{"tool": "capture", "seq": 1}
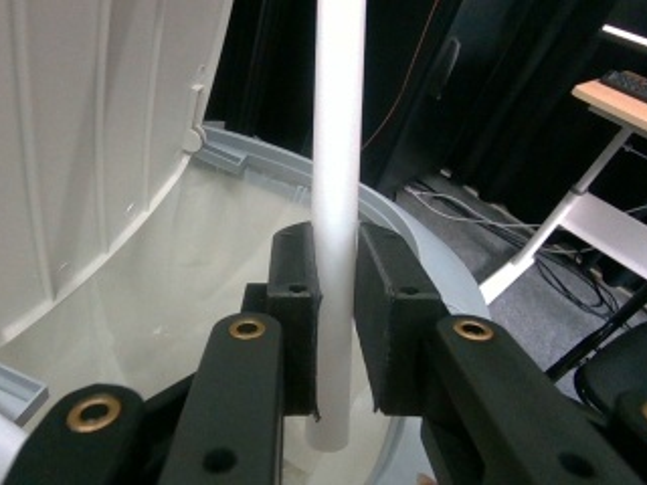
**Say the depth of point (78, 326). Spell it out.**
Twenty-four centimetres.

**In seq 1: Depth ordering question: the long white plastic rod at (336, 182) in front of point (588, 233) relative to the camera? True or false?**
True.

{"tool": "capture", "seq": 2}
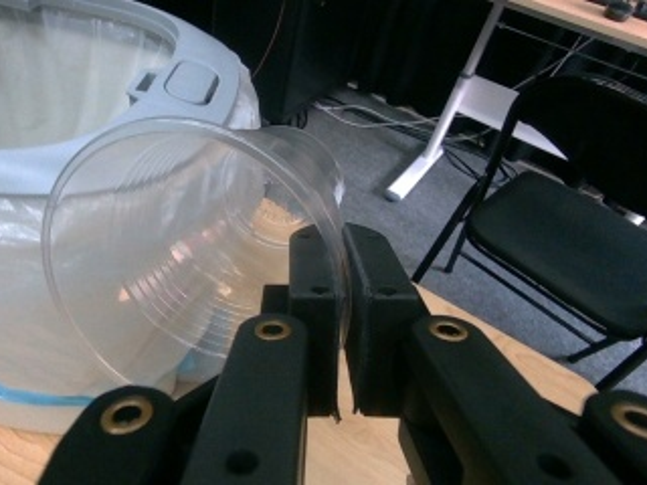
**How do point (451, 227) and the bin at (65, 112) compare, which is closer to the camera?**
The bin at (65, 112).

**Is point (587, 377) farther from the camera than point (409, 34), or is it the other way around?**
Point (409, 34).

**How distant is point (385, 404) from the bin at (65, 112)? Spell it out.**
Thirty-three centimetres.

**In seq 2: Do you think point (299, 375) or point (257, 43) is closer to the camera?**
Point (299, 375).

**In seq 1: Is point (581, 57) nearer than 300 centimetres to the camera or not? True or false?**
True.

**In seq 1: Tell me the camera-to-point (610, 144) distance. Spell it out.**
One hundred forty-five centimetres.

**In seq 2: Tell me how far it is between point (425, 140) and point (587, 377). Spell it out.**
One hundred sixteen centimetres.

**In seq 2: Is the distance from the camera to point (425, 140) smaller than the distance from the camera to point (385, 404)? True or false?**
False.

